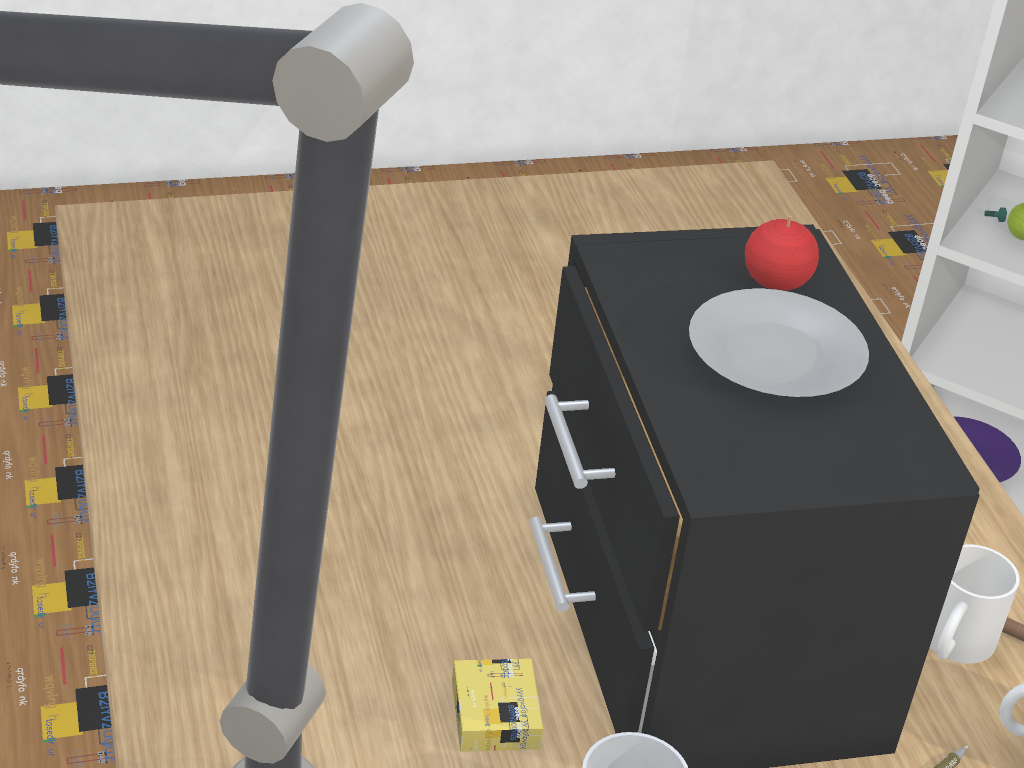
From where the picture was taken, the plate at pixel 779,342 is about 1.47 metres away.
Measured from the camera, the mug at pixel 974,614 is 1.57 metres away.
The 3D distance between the plate at pixel 779,342 and the mug at pixel 974,614 comes to 0.32 metres.
